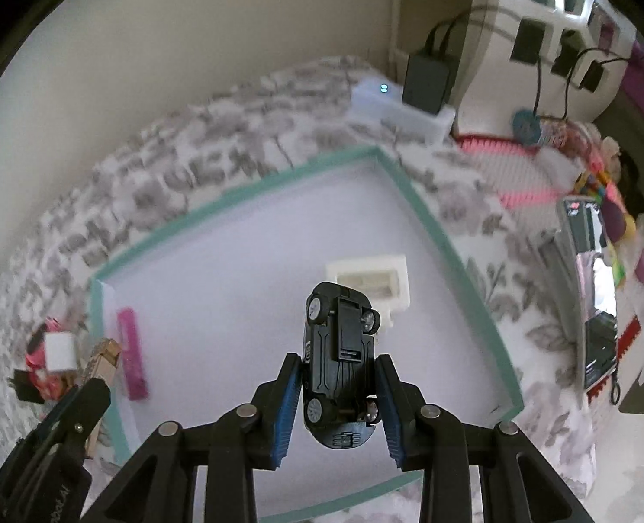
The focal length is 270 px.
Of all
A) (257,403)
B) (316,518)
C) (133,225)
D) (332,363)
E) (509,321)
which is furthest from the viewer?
(133,225)

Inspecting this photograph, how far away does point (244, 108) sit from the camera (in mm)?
312

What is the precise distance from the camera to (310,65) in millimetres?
358

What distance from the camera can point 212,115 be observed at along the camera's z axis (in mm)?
316

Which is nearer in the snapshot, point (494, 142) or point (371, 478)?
point (371, 478)

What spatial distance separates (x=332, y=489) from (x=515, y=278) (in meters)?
0.22

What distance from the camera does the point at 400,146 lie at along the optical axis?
0.26m

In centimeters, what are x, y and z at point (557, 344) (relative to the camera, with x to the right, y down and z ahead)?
(20.4, 6.5, 15.4)

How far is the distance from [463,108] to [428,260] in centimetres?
20.8

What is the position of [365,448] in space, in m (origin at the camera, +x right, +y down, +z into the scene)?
(0.028, 0.123, 0.143)

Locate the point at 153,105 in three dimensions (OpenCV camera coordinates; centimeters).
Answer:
(-29.9, -28.6, 34.4)

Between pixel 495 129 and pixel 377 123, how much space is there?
16.5 cm

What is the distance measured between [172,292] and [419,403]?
0.21 meters

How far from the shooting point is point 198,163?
26.0cm

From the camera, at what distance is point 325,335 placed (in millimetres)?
104

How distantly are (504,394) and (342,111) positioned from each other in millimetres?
329

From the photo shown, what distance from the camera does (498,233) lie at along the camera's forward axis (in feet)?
0.67

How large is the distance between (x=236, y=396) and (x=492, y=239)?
245 mm

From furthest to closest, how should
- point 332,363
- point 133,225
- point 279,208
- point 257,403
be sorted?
point 133,225 → point 279,208 → point 332,363 → point 257,403

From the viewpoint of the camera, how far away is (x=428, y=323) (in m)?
0.17

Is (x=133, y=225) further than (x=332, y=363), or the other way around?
(x=133, y=225)

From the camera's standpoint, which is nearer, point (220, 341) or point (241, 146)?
point (220, 341)

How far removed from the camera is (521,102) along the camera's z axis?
23.1cm
